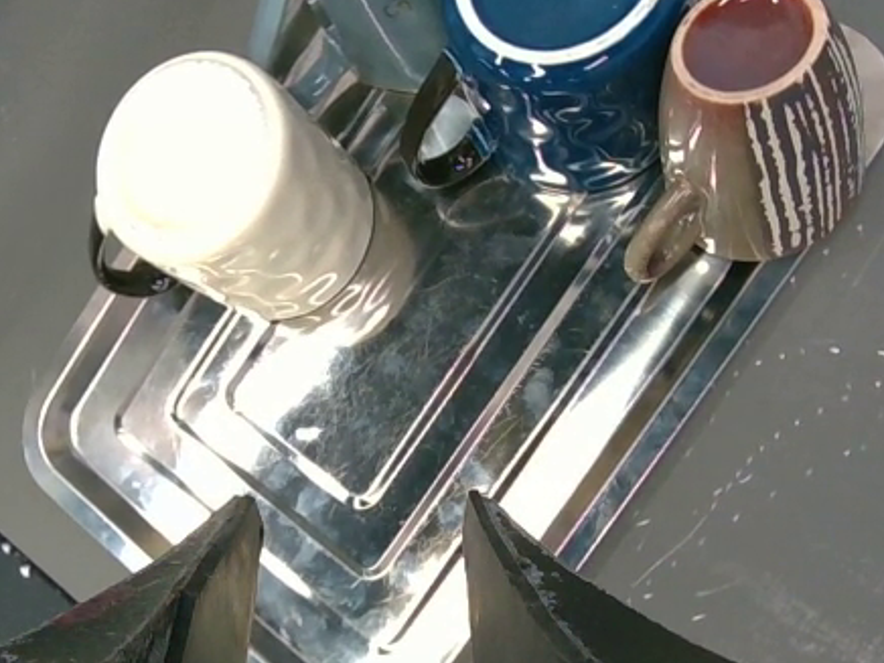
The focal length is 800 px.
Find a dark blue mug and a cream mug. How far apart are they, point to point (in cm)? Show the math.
Dark blue mug: pixel (564, 3), depth ≈ 25.3 cm
Cream mug: pixel (240, 205), depth ≈ 28.2 cm
Offset in the image plane ≈ 12.4 cm
Depth offset = 28.2 − 25.3 = 2.9 cm
Straight-line distance = √(offset in the image plane² + depth offset²) = √(12.4² + 2.9²) = 12.7 cm
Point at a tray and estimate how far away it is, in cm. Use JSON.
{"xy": [491, 357], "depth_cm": 33.4}
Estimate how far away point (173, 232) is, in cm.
29.0
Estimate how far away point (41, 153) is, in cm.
42.5
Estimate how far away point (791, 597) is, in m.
0.289
